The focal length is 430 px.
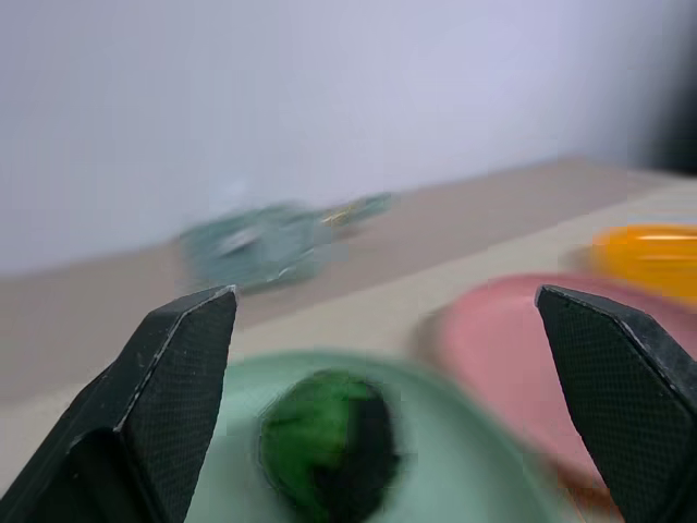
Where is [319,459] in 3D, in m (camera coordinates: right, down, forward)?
(-0.010, 0.067, 0.145)

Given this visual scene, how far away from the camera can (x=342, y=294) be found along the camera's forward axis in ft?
1.123

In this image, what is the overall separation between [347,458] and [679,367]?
0.361 ft

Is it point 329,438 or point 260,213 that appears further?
point 260,213

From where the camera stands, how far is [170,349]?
6.7 centimetres

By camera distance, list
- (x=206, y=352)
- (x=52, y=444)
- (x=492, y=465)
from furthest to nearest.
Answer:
(x=492, y=465) → (x=206, y=352) → (x=52, y=444)

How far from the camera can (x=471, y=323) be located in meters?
0.288

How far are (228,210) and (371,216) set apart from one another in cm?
16.0

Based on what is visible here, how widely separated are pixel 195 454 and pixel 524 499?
13.9 cm

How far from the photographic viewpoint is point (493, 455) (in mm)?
178

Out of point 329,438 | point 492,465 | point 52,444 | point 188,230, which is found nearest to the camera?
point 52,444

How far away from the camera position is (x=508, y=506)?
0.164 m

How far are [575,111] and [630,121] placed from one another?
0.184 metres

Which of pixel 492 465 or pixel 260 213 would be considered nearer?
pixel 492 465

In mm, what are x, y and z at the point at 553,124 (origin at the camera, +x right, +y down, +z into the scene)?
(368, -250, 764)

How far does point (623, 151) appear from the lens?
0.901m

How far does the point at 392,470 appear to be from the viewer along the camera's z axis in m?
0.157

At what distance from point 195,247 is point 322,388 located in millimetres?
287

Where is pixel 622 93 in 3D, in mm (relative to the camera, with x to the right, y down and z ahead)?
(533, -333, 826)

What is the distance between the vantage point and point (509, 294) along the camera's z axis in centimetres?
31.4

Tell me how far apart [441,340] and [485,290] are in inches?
2.53

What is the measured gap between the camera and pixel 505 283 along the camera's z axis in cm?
31.3

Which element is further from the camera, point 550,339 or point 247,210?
point 247,210
